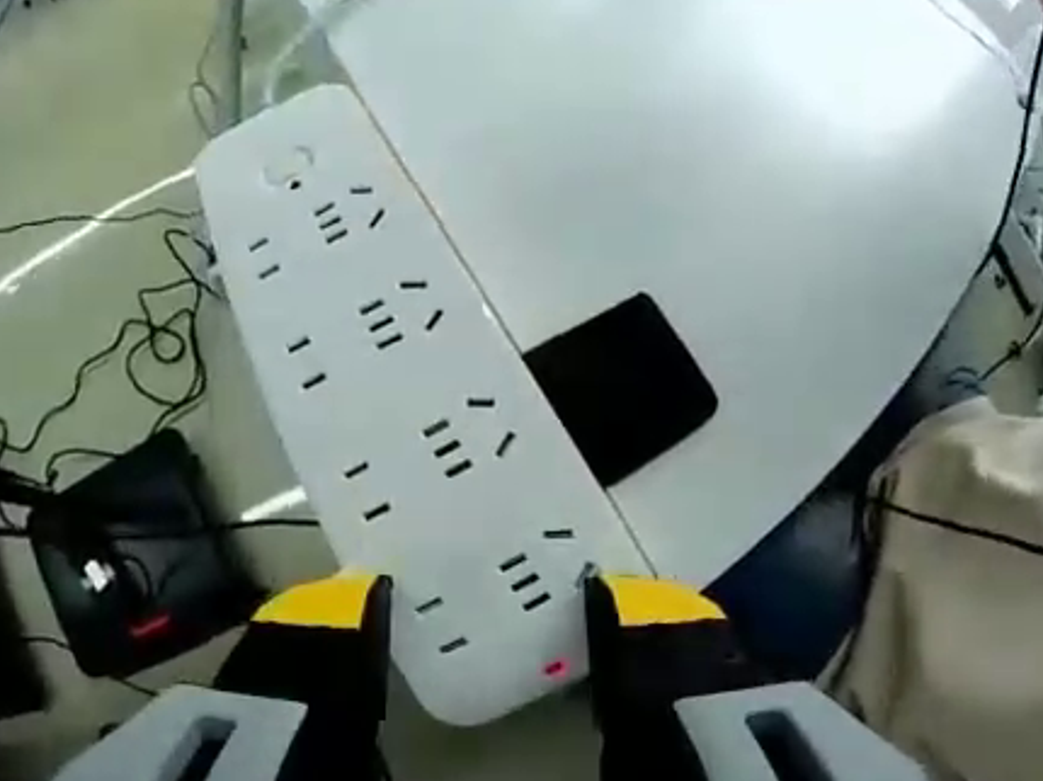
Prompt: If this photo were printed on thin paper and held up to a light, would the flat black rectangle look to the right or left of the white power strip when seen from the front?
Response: right

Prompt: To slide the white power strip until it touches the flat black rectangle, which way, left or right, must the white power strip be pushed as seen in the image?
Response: right

